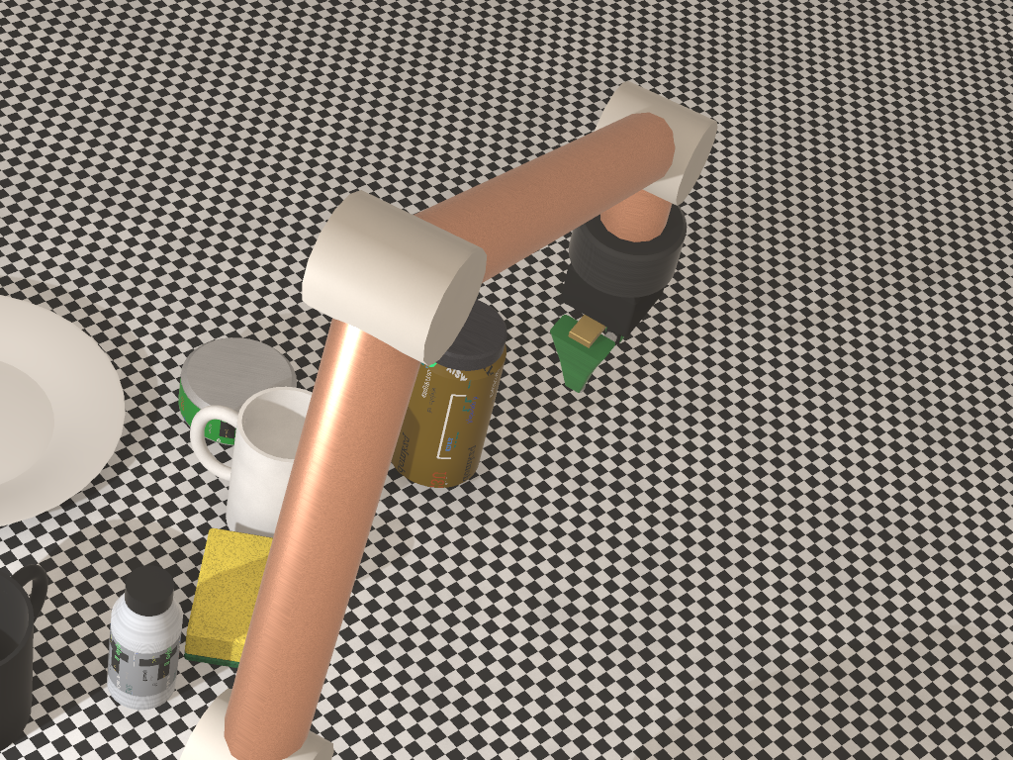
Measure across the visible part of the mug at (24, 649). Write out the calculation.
Actual size ≈ 10.3 cm
Edges: (24, 567), (24, 728)
Size in the image = 728 - 567 = 161 px
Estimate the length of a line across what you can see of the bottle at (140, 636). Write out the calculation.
Actual size ≈ 4.4 cm
Edges: (110, 634), (180, 640)
Size in the image = √((180 - 110)² + (640 - 634)²) = 70 px
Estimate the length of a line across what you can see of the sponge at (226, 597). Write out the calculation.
Actual size ≈ 9.6 cm
Edges: (212, 663), (241, 532)
Size in the image = √((241 - 212)² + (663 - 532)²) = 134 px
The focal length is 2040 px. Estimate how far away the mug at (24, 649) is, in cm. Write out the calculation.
Depth = focal length · actual size / size in the image = 2040 · 10.3 / 161 = 130.5 cm
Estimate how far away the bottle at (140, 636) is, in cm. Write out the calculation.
Depth = focal length · actual size / size in the image = 2040 · 4.4 / 70 = 128.2 cm
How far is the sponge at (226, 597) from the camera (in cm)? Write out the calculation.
Depth = focal length · actual size / size in the image = 2040 · 9.6 / 134 = 146.1 cm
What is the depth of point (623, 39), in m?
1.94
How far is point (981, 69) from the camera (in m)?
2.01
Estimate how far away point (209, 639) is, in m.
1.33
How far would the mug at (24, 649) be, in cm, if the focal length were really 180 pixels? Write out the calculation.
Depth = focal length · actual size / size in the image = 180 · 10.3 / 161 = 11.5 cm
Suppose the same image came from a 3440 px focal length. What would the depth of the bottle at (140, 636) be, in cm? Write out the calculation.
Depth = focal length · actual size / size in the image = 3440 · 4.4 / 70 = 216.2 cm
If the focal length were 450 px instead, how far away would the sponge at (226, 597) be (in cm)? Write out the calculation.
Depth = focal length · actual size / size in the image = 450 · 9.6 / 134 = 32.2 cm
